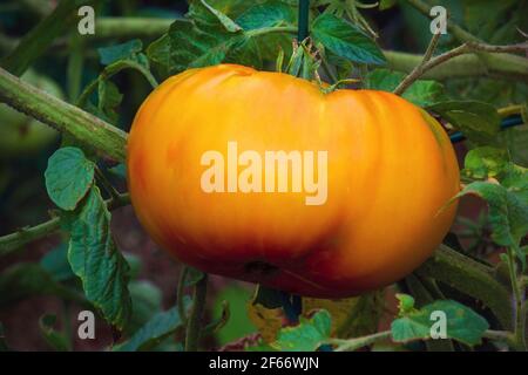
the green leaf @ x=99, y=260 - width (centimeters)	2
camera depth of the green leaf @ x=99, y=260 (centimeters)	64
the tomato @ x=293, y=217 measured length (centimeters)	11
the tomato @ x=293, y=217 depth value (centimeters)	57
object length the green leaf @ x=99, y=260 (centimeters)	5
